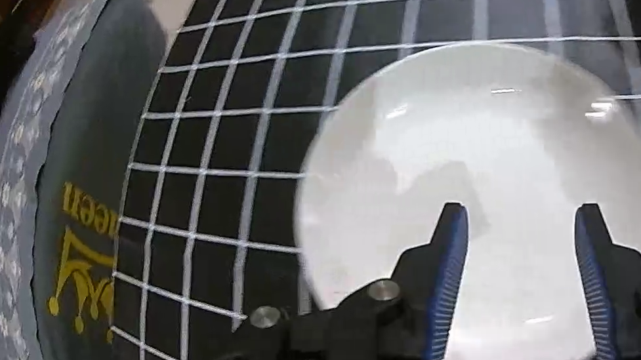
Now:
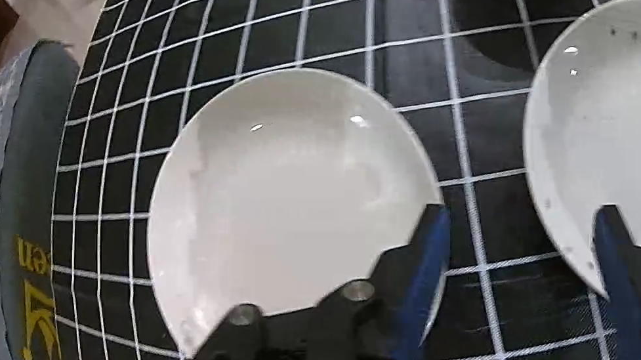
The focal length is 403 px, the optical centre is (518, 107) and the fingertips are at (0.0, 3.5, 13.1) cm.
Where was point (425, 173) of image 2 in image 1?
out of view
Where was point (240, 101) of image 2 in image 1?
[434, 68]
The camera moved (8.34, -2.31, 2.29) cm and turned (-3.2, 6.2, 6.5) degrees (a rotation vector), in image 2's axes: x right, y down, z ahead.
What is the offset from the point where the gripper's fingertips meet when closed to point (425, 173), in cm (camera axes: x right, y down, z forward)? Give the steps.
Same point in image 1: out of view, so can't triangulate
Estimated depth ≈ 17.8 cm
Right of the camera = (x − centre x) × depth / focal length = (425 − 518) × 17.8 / 403 = -4.1 cm
Down from the camera = (y − centre y) × depth / focal length = (173 − 107) × 17.8 / 403 = 2.9 cm
Offset = (right, down, depth) − fingertips = (-4.1, 2.9, 17.8) − (0.0, 3.5, 13.1) = (-4.1, -0.6, 4.7) cm
Would closing now pinch that exact spot? no
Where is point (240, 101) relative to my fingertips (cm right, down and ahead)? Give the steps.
Same point in image 1: (434, 68)
Lens distortion: too large to triangulate
Estimated depth ≈ 18.3 cm
Right of the camera ≈ -15.3 cm
Down from the camera ≈ -0.3 cm
Offset = (right, down, depth) − fingertips = (-15.3, -0.3, 18.3) − (0.0, 3.5, 13.1) = (-15.3, -3.8, 5.2) cm
Would closing now pinch that exact spot? no
